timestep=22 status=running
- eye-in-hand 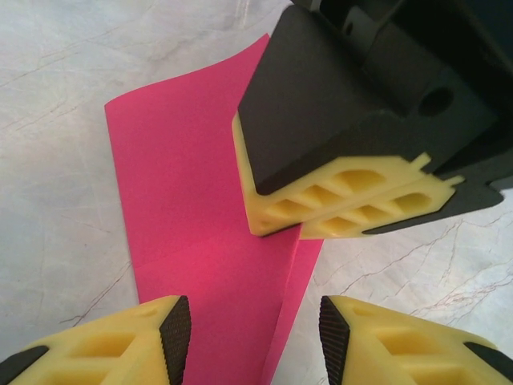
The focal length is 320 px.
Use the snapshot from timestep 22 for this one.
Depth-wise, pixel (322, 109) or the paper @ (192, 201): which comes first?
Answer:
pixel (322, 109)
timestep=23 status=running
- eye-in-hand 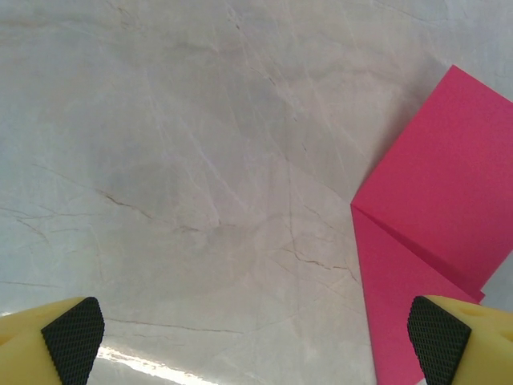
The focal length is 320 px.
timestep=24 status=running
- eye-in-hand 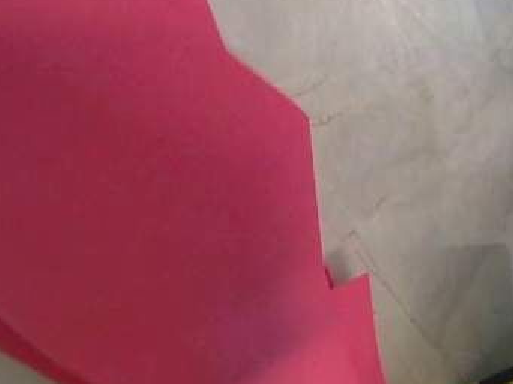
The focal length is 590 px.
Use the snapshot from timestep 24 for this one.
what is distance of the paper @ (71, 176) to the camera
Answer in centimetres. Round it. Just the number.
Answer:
9
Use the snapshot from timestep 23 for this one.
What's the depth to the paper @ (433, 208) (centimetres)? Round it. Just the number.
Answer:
18
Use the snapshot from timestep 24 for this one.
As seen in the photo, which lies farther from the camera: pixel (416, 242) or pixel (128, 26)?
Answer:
pixel (416, 242)
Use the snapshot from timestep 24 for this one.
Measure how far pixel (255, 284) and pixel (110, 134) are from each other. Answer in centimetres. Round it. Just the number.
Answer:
4
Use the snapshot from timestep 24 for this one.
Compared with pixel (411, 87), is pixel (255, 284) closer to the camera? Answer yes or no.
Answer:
yes
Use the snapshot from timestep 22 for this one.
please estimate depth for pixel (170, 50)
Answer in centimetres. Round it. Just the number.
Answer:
21
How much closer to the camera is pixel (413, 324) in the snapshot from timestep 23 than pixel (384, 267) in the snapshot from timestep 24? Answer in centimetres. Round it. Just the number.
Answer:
4
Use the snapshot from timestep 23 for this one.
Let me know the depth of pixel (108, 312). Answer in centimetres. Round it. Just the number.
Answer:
14
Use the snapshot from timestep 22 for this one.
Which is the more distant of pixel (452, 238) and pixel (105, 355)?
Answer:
pixel (452, 238)
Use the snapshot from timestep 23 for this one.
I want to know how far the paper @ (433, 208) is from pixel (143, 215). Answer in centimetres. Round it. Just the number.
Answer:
16
